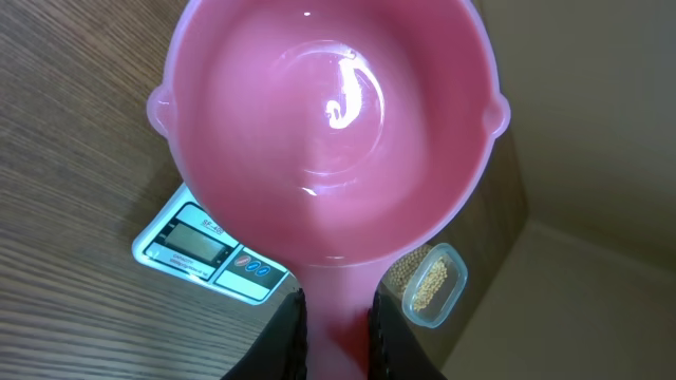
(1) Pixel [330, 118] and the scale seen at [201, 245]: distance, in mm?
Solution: about 226 millimeters
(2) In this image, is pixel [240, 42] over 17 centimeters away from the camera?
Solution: no
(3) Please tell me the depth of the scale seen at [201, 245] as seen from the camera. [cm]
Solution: about 28.7 centimeters
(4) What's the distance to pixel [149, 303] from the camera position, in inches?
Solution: about 11.5 inches
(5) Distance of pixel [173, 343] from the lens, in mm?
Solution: about 322 millimeters
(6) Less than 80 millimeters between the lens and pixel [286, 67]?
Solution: no
